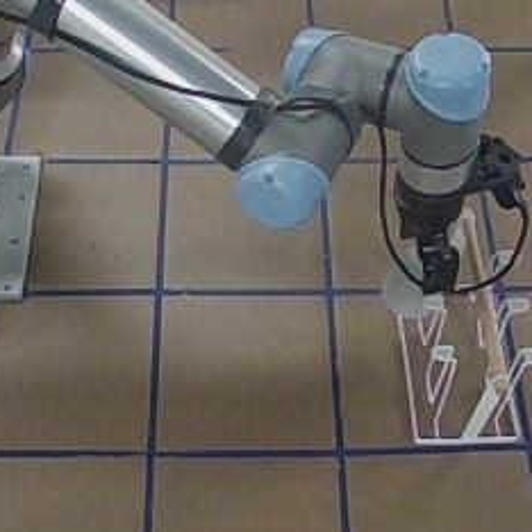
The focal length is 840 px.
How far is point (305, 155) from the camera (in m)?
0.739
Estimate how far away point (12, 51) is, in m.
1.069
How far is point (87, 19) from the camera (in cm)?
70.9
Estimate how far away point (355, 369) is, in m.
1.117
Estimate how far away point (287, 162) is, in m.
0.730
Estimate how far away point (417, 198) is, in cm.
88.3
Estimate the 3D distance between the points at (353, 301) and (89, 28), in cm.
58.1
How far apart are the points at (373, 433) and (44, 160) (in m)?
0.655
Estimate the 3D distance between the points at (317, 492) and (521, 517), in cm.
24.8
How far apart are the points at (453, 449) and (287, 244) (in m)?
0.377
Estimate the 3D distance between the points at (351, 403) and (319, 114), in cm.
44.7
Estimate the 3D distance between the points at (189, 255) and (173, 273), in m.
0.039
